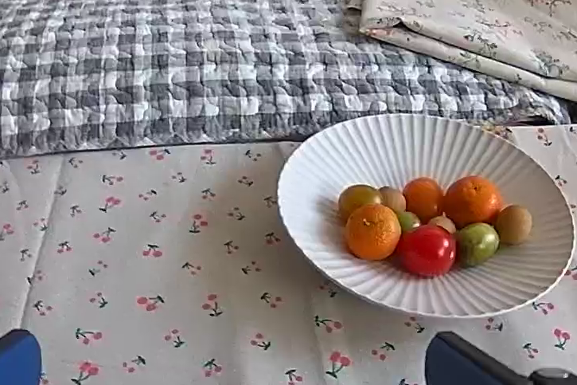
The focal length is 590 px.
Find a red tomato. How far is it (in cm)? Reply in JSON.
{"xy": [427, 251], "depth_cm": 36.3}
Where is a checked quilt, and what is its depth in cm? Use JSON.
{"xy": [121, 60], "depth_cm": 53.0}
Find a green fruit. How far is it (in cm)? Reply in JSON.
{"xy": [477, 243], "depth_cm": 37.0}
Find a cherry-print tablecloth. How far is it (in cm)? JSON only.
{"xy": [121, 267], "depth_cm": 41.2}
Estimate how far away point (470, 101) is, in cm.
51.7
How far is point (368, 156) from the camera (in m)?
0.46
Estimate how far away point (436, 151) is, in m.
0.46
